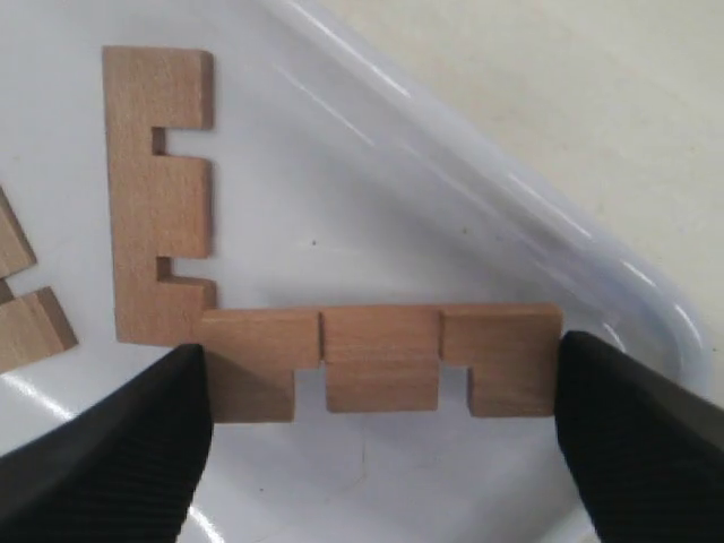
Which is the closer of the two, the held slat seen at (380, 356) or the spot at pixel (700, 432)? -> The spot at pixel (700, 432) is in front.
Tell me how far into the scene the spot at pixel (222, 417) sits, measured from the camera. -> It's about 12.1 cm away.
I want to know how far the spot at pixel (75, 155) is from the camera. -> The spot at pixel (75, 155) sits about 14.7 cm away.
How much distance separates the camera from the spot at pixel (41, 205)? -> The spot at pixel (41, 205) sits about 15.2 cm away.
